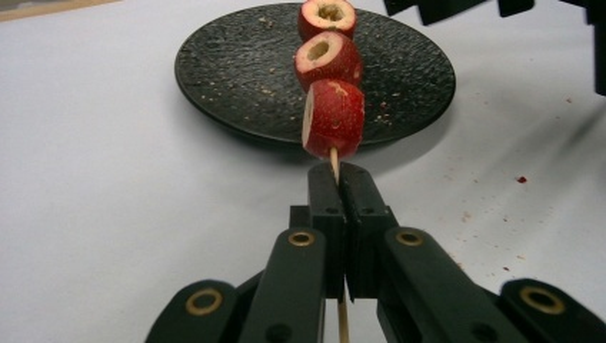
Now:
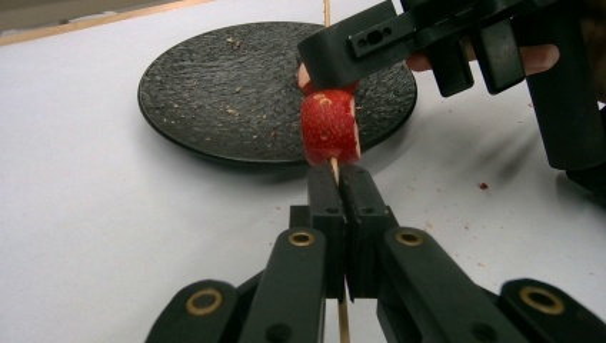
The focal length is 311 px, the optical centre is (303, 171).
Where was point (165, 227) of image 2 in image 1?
[204, 203]
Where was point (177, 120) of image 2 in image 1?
[215, 98]
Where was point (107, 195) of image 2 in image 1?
[146, 168]
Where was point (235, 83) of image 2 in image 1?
[268, 64]
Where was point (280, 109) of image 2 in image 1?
hidden
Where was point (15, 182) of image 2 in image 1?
[55, 151]
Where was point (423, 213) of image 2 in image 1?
[461, 203]
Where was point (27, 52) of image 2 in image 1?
[59, 23]
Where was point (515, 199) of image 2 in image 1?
[554, 194]
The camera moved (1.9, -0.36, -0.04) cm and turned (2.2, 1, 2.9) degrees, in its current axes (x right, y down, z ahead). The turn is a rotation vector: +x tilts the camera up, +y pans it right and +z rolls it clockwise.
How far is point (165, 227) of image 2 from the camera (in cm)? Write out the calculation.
Match in image 1: (204, 203)
Lens distortion: small
Corrected for the turn = (204, 203) rotated by (-2.2, -1, -2.9) degrees = (200, 221)
Parallax in x = 200 - 165 = 35 px
Pixels from centre = 200 - 303 = -103 px
Depth = (focal length * move right - pixels from centre * move ahead) / parallax = (311 * 1.9 - (-103) * (-0.04)) / 35 = (590.9 - 4.12) / 35 = 586.78 / 35 = 16.8 cm
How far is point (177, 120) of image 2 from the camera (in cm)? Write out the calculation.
Match in image 1: (215, 98)
Lens distortion: small
Corrected for the turn = (215, 98) rotated by (-2.2, -1, -2.9) degrees = (207, 115)
Parallax in x = 207 - 177 = 30 px
Pixels from centre = 207 - 303 = -96 px
Depth = (focal length * move right - pixels from centre * move ahead) / parallax = (311 * 1.9 - (-96) * (-0.04)) / 30 = (590.9 - 3.84) / 30 = 587.06 / 30 = 19.6 cm
